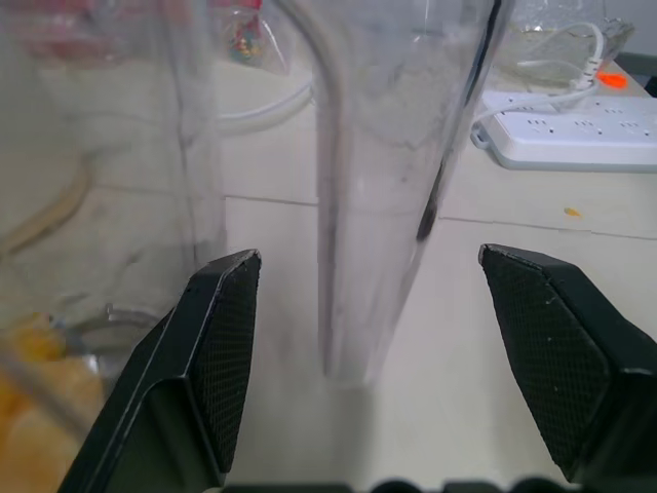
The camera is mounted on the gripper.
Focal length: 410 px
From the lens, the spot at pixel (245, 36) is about 0.400 m away.
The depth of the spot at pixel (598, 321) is 0.063 m.
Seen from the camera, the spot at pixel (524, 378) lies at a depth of 0.080 m.
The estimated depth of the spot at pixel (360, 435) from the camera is 0.160 m.
